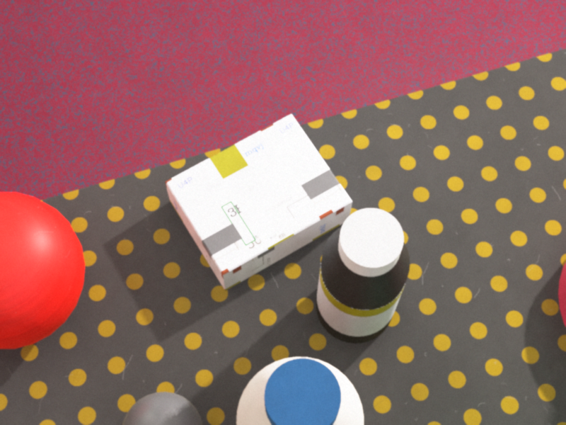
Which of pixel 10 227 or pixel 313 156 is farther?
pixel 313 156

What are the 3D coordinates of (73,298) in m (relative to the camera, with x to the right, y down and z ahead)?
(-0.111, 0.046, 0.505)

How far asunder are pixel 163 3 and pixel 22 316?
41.08 inches

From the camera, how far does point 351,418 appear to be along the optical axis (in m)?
0.401

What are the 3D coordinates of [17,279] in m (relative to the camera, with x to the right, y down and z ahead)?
(-0.133, 0.033, 0.476)

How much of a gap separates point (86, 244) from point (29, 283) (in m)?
0.085

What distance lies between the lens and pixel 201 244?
53.8cm

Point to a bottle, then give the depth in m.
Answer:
(362,276), 0.457 m

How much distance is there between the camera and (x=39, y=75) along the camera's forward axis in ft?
4.610

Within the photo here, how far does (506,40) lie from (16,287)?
110.7 cm

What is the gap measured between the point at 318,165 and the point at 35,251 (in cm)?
16.7

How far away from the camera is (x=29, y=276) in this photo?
1.571ft

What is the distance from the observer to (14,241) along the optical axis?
48.0 centimetres

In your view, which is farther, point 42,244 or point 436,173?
point 436,173

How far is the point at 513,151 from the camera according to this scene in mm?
587

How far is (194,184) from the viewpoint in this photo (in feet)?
1.788

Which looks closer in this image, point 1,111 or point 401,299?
point 401,299

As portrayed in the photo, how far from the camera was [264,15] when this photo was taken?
4.753 ft
